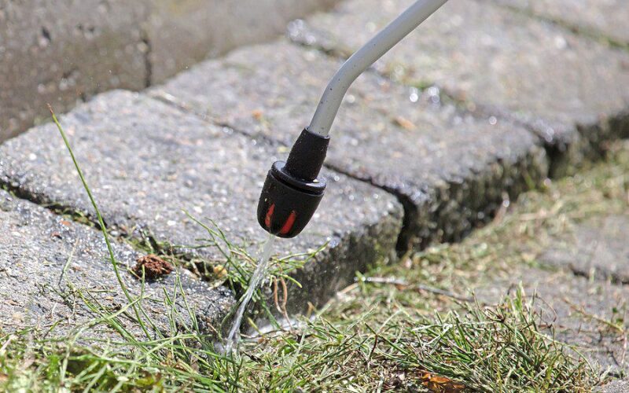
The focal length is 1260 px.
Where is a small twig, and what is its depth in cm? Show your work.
Location: (417, 287)
Endpoints: (365, 277), (473, 299)
Apparent span = √((473 - 365)² + (299 - 277)²) = 110 px
Real span ≈ 6.0 cm
Depth = focal length · real span / apparent span = 1260 · 6.0 / 110 = 68.7 cm
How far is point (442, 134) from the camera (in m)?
0.788
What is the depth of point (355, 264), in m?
0.675
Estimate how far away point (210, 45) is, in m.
0.824
